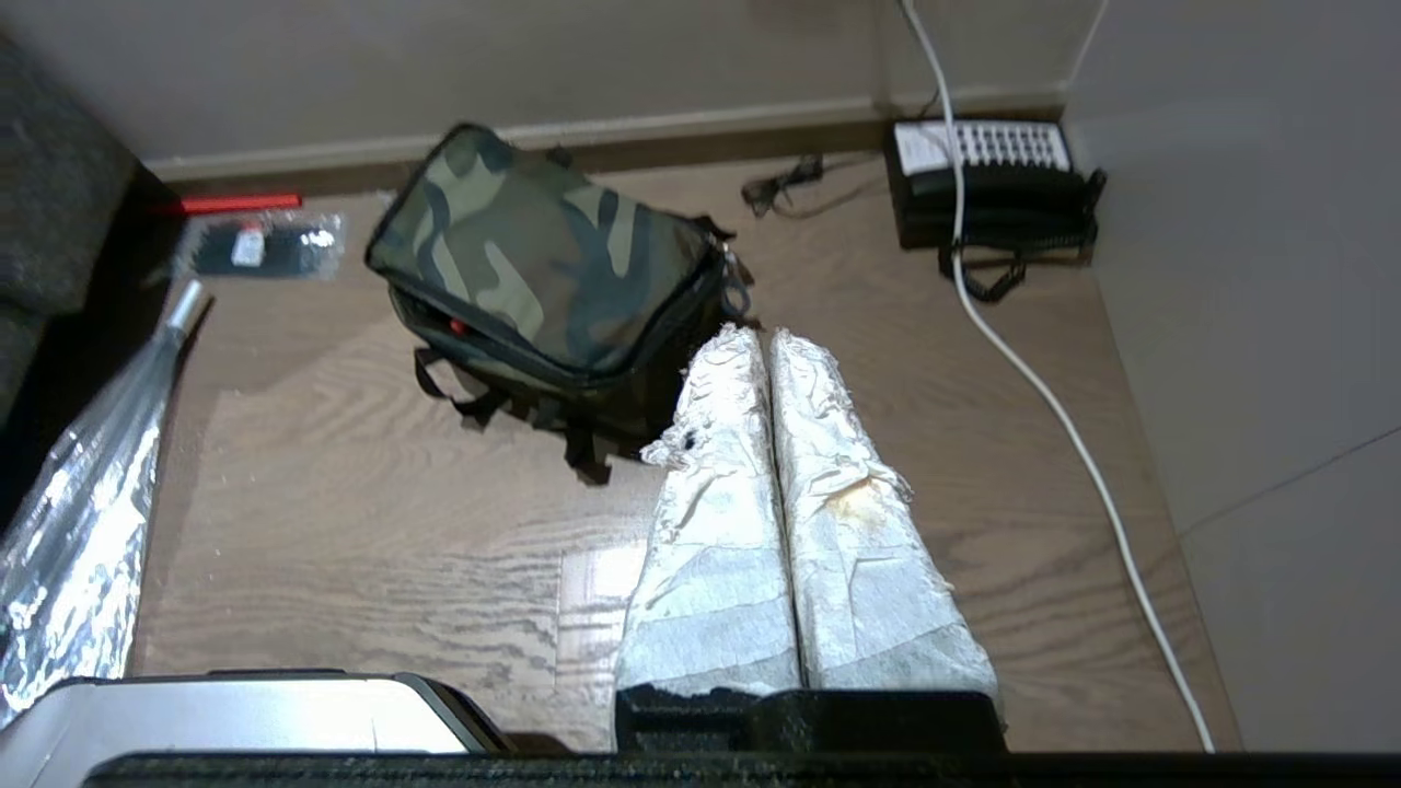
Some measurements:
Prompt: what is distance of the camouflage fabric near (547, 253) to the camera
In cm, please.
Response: 66.6 centimetres

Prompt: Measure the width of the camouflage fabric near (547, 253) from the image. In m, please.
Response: 0.167 metres

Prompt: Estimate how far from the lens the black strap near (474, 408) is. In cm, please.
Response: 79.5 centimetres

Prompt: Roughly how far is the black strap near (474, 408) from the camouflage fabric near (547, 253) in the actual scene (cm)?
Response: 22.6 centimetres

